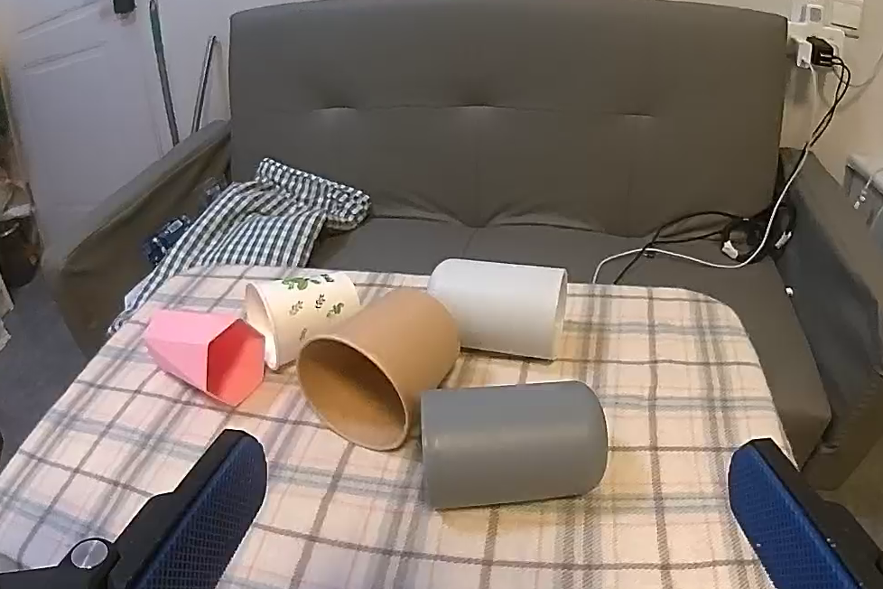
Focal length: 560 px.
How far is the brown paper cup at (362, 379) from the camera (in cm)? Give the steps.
Physical span: about 11.5 cm
Edge pixels: (332, 428), (419, 290)
Span in the image = sqrt((419 - 332)^2 + (428 - 290)^2) = 163 px
Distance from the camera = focal length * physical span / span in the image = 560 * 11.5 / 163 = 39.5 cm
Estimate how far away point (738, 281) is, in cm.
90.7
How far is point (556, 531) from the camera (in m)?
0.299
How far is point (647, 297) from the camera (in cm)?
51.0
